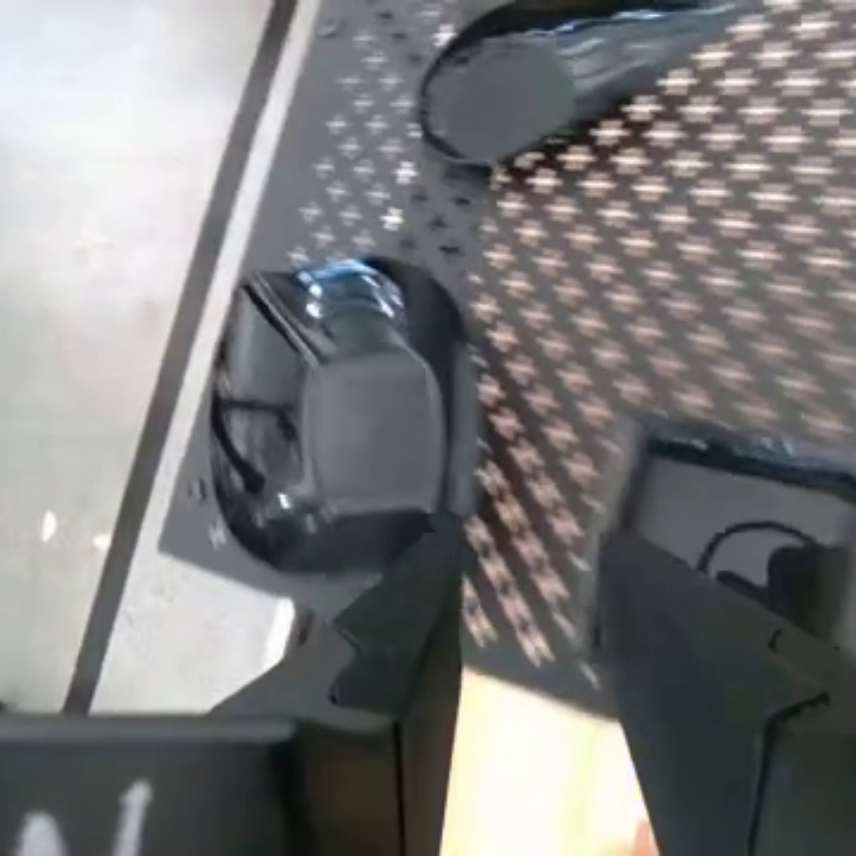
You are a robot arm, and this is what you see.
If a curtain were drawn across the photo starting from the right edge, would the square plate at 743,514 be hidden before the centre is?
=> yes
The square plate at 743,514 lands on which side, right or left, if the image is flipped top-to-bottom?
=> right
